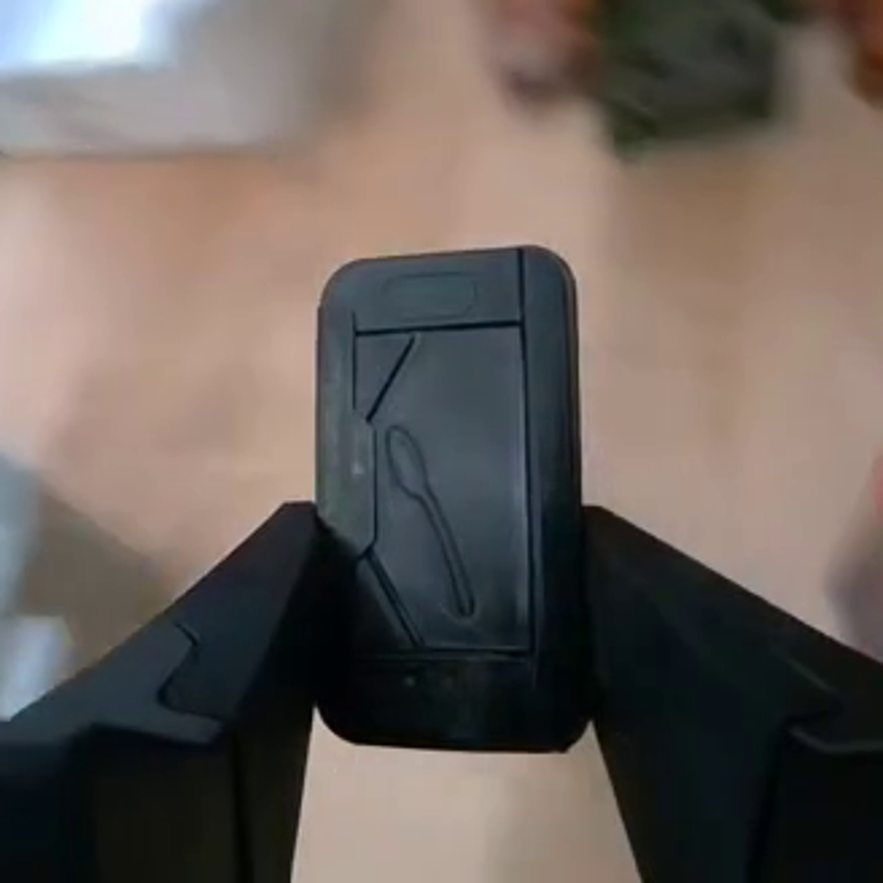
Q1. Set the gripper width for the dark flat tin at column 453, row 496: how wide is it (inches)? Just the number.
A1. 1.2

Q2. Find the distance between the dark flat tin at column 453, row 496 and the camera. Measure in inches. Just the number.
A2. 3.8

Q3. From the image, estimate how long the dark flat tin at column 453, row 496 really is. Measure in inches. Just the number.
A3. 2.2

